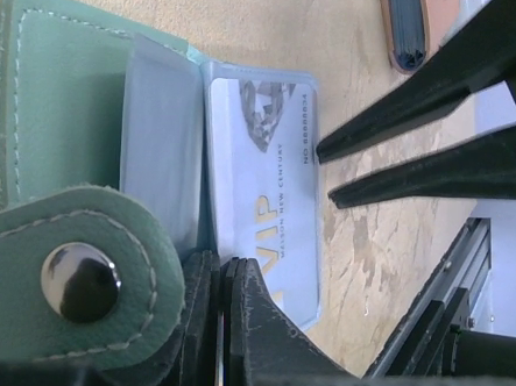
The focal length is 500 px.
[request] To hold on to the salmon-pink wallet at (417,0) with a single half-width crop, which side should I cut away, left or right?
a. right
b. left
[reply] b
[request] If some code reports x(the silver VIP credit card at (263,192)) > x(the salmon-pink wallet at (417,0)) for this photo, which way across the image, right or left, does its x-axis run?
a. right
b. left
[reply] b
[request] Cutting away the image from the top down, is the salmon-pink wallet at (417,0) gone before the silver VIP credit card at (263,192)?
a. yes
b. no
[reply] a
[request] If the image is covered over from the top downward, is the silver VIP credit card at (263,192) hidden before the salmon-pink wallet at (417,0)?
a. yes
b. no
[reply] b
